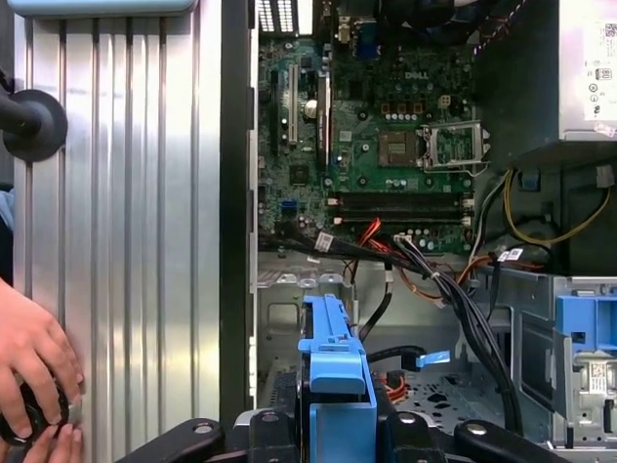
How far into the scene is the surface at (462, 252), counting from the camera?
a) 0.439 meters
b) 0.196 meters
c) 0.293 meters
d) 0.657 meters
a) 0.439 meters

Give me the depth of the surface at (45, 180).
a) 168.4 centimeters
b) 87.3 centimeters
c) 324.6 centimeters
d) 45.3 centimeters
d) 45.3 centimeters

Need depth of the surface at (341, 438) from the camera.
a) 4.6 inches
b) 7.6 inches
a) 4.6 inches

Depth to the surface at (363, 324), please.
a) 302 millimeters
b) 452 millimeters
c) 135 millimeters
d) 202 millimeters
b) 452 millimeters

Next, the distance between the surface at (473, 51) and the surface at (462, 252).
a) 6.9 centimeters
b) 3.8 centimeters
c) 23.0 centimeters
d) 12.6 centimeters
c) 23.0 centimeters

